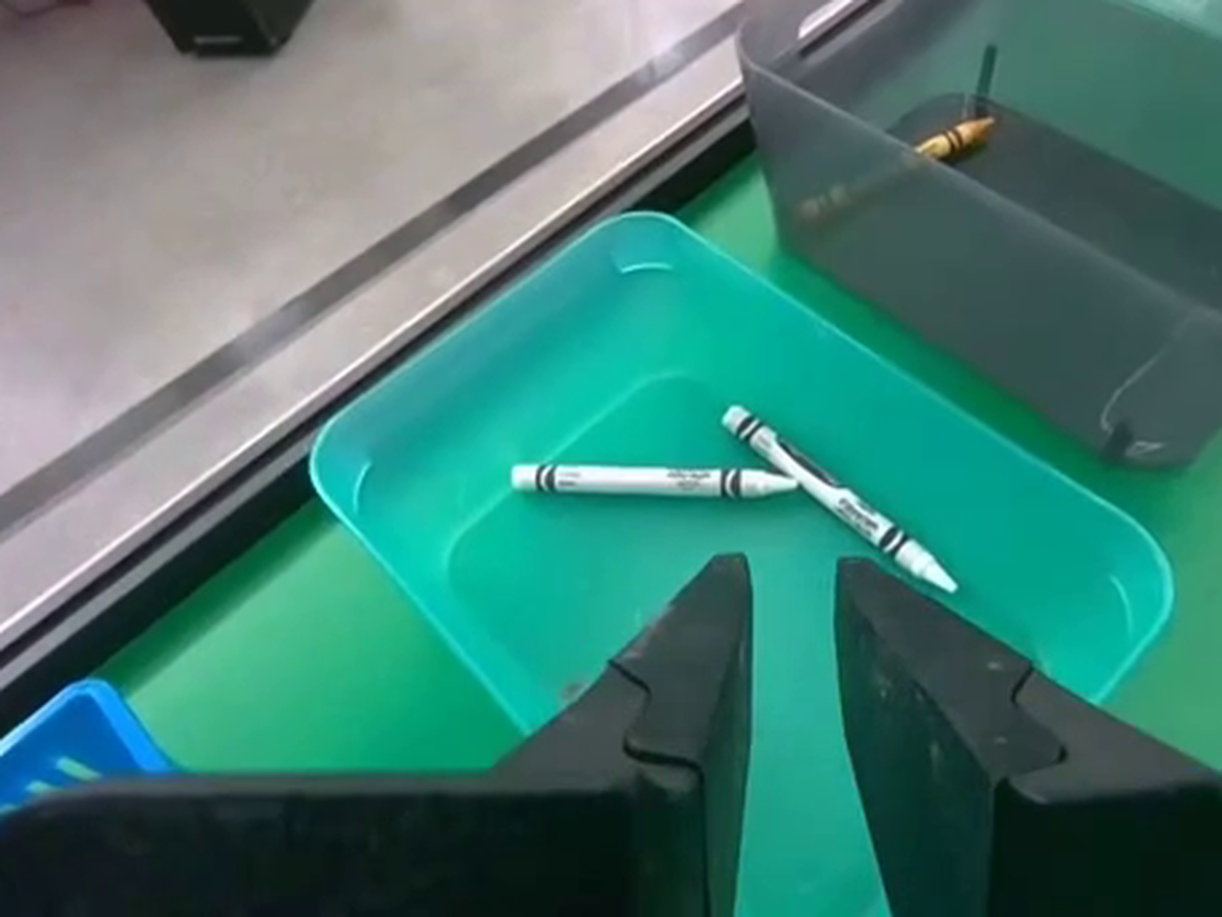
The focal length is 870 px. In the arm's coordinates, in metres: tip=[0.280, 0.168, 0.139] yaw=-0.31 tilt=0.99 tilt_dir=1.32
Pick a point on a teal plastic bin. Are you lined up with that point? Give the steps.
Teal plastic bin: pixel (631, 384)
Going straight down, the gripper lands at: (807, 842)
Gap right in the picture ≈ -0.052 m
Gap up in the picture ≈ 0.147 m
Picture right, in the arm's axes = (cos(yaw), sin(yaw)) = (cos(-0.31), sin(-0.31)) = (0.952, -0.305)
Picture up, in the arm's axes = (-sin(yaw), cos(yaw)) = (0.305, 0.952)
Move = gap right · picture right + gap up · picture up = -0.052 · (0.952, -0.305) + 0.147 · (0.305, 0.952) = (-0.005, 0.156) m
Goal = tip + move = (0.280, 0.168) + (-0.005, 0.156) = (0.275, 0.324) m
Length of the move = √((-0.005)² + 0.156²) = 0.156 m
Lined up (within 0.02 m)? 0.156 ≥ 0.02, so no
